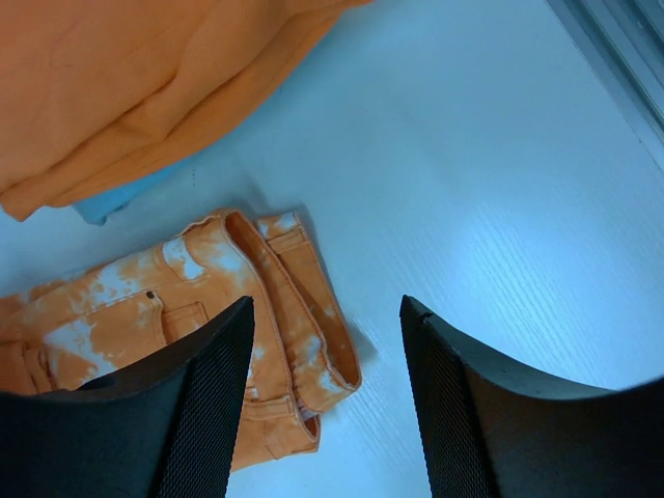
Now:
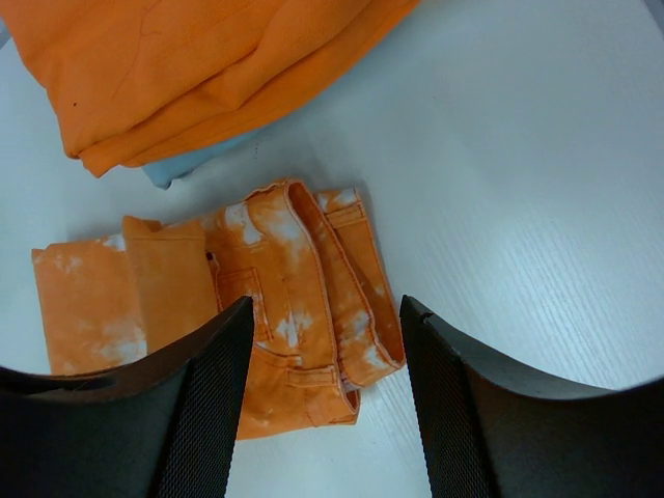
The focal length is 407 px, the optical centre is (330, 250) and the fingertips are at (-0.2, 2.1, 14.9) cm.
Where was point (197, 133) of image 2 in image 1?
[125, 166]
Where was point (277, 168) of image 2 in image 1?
[212, 198]
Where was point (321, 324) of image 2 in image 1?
[272, 353]
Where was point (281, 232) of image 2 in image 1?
[223, 265]
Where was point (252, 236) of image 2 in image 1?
[193, 270]
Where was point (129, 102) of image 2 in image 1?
[44, 140]
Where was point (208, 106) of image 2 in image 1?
[131, 138]
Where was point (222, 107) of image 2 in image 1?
[147, 138]
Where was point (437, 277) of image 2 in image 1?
[386, 292]
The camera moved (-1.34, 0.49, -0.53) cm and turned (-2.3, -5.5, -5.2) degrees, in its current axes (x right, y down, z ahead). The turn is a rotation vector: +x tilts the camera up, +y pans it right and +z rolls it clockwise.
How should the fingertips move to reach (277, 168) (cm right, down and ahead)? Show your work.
Same point in image 1: (212, 198)
Lens distortion: small, but the shift is too small to rely on once the turn is undone
Estimated depth: about 35.8 cm
Right of the camera = (x - centre x) * depth / focal length = (277 - 330) * 35.8 / 407 = -4.7 cm
Down from the camera = (y - centre y) * depth / focal length = (168 - 250) * 35.8 / 407 = -7.2 cm
From the fingertips = (right, down, depth) - fingertips = (-4.7, -7.2, 35.8) - (-0.2, 2.1, 14.9) = (-4.5, -9.3, 20.9) cm
Between the fingers? no
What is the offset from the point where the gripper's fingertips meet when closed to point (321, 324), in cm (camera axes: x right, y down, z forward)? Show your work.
Same point in image 1: (272, 353)
Lens distortion: small
Corrected for the turn = (272, 353) rotated by (2.3, 5.5, 5.2) degrees = (304, 331)
Parallax in x = 304 - 321 = -17 px
Pixels from centre = 304 - 330 = -26 px
Depth = (focal length * move right - pixels from centre * move ahead) / parallax = (407 * (-1.34) - (-26) * (-0.53)) / (-17) = (-545.38 - 13.78) / (-17) = -559.16 / (-17) = 32.9 cm
Right of the camera = (x - centre x) * depth / focal length = (321 - 330) * 32.9 / 407 = -0.7 cm
Down from the camera = (y - centre y) * depth / focal length = (324 - 250) * 32.9 / 407 = 6.0 cm
From the fingertips = (right, down, depth) - fingertips = (-0.7, 6.0, 32.9) - (-0.2, 2.1, 14.9) = (-0.5, 3.9, 18.0) cm
Between the fingers? no
